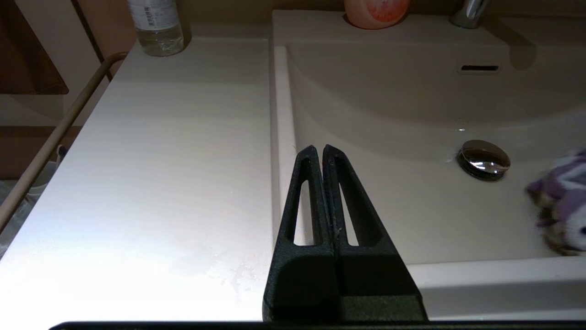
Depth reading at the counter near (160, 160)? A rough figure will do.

13in.

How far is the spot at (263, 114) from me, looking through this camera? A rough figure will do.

15in.

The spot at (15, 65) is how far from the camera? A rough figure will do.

21in.

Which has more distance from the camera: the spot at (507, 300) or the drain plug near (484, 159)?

The drain plug near (484, 159).

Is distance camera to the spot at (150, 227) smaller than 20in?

Yes.

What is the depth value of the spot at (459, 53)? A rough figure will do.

17in.

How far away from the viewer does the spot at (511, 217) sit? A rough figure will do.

15in.

